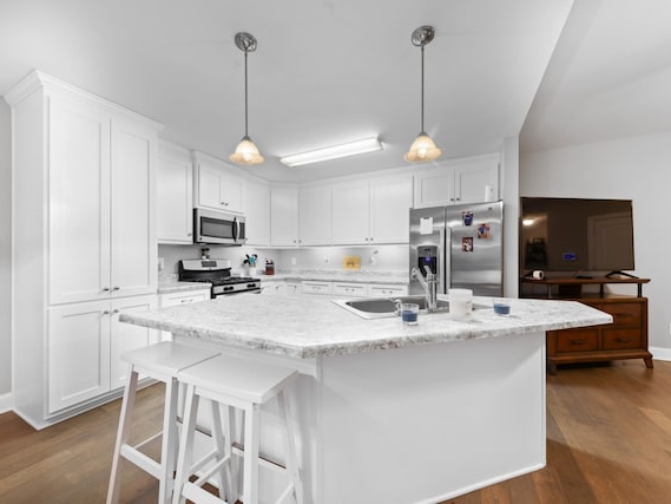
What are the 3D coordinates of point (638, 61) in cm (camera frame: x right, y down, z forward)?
(213, -134, 218)

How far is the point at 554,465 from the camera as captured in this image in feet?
5.70

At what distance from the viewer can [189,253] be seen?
146 inches

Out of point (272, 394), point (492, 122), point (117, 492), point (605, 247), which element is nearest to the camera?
point (272, 394)

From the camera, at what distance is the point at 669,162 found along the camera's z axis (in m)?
3.48

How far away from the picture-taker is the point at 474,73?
2022 mm

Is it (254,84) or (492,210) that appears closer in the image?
(254,84)

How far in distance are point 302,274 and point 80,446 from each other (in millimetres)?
3508

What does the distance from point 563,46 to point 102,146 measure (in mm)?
3330

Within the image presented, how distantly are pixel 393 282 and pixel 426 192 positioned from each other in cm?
126

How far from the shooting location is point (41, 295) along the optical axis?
1.95 metres

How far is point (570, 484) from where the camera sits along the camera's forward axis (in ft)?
5.24

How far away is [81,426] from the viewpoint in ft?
6.51

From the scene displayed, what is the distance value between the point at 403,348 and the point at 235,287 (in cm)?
265

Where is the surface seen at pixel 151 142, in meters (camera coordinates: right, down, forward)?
(-1.67, -0.99, 2.60)

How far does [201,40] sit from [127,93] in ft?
3.10

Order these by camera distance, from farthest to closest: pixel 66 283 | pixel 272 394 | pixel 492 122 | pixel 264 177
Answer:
pixel 264 177 > pixel 492 122 > pixel 66 283 > pixel 272 394

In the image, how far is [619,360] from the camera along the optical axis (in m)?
3.34

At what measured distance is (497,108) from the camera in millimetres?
2516

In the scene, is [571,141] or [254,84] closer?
[254,84]

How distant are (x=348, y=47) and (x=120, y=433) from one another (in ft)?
7.64

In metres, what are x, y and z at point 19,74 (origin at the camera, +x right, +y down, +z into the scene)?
(-2.14, -1.19, 1.91)

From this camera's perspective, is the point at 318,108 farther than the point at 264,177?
No
